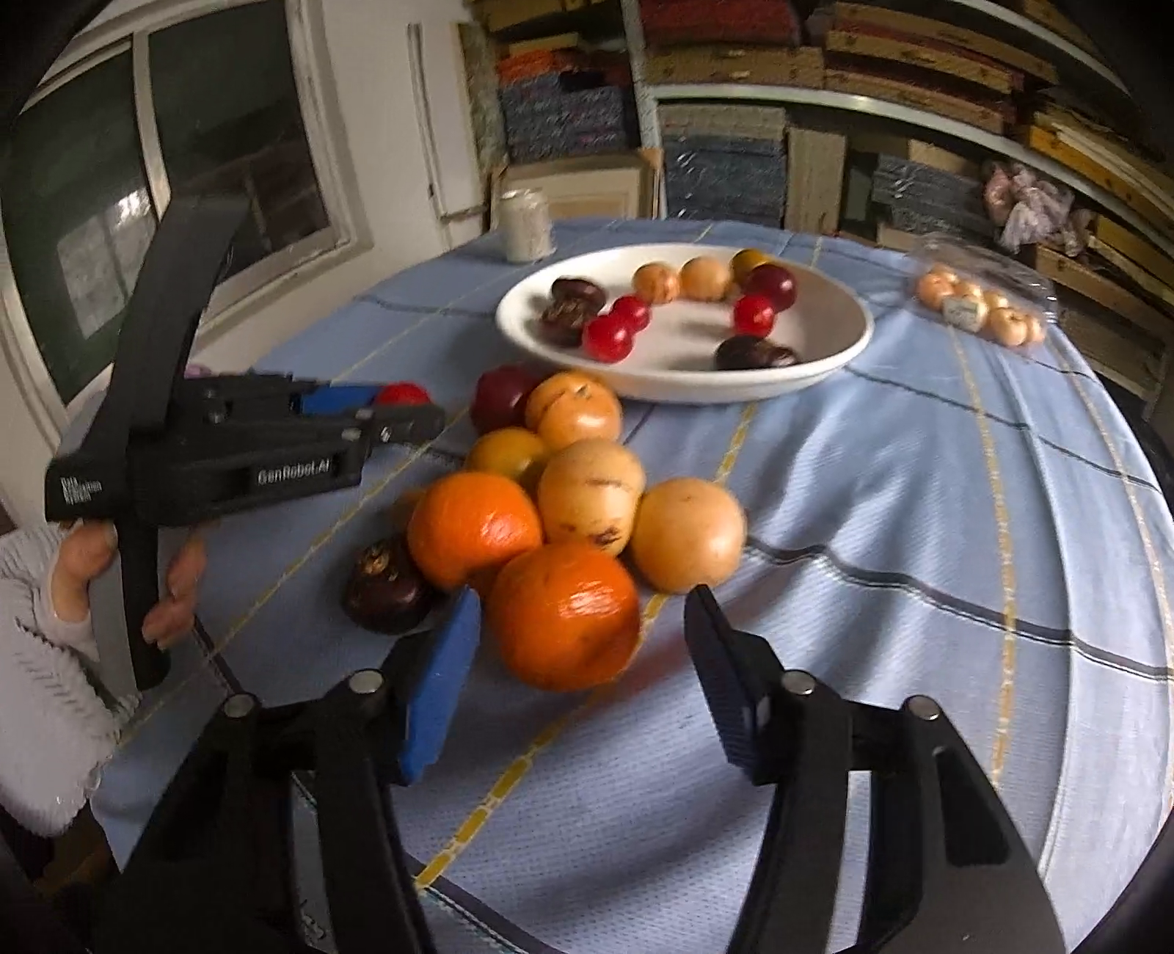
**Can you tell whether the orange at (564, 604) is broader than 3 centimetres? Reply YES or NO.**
YES

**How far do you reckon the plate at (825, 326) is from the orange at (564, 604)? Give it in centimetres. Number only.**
27.1

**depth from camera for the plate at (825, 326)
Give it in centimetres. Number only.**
26.8

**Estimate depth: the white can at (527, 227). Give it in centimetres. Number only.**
46.4

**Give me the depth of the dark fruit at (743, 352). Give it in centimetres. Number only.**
21.7

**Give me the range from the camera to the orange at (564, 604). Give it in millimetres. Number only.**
119

